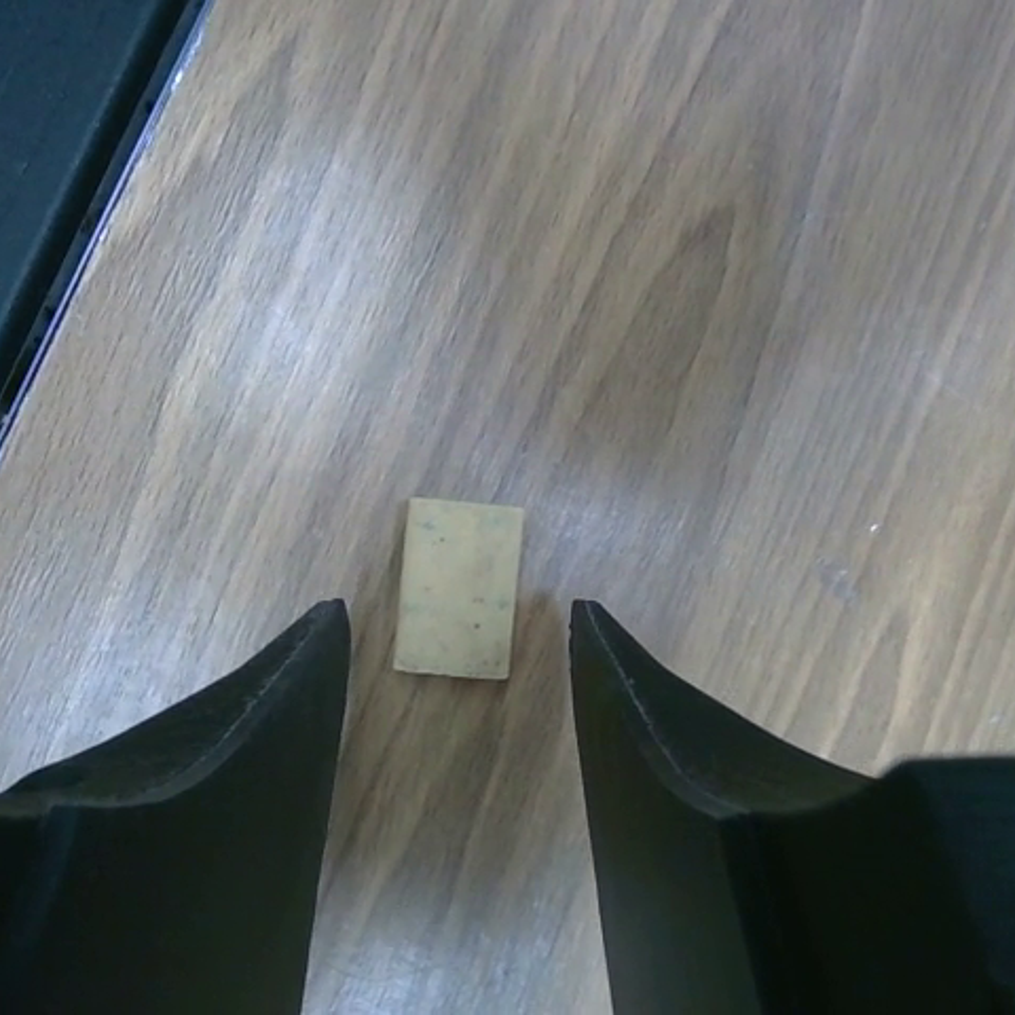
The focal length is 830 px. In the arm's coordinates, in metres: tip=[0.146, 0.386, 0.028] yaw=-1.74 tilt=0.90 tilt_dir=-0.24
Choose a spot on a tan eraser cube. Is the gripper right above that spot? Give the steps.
Tan eraser cube: pixel (464, 548)
Going straight down, the gripper lands at: (454, 619)
Error right in the image ≈ 0.002 m
Error up in the image ≈ 0.013 m
Image right, in the arm's axes = (cos(yaw), sin(yaw)) = (cos(-1.74), sin(-1.74)) = (-0.168, -0.986)
Image up, in the arm's axes = (-sin(yaw), cos(yaw)) = (0.986, -0.168)
Move = error right * image right + error up * image up = 0.002 * (-0.168, -0.986) + 0.013 * (0.986, -0.168) = (0.012, -0.004) m
Target = tip + move = (0.146, 0.386) + (0.012, -0.004) = (0.158, 0.382) m
Distance to move = sqrt(0.012^2 + (-0.004)^2) = 0.013 m
Lined up (within 0.02 m)? 0.013 < 0.02, so yes
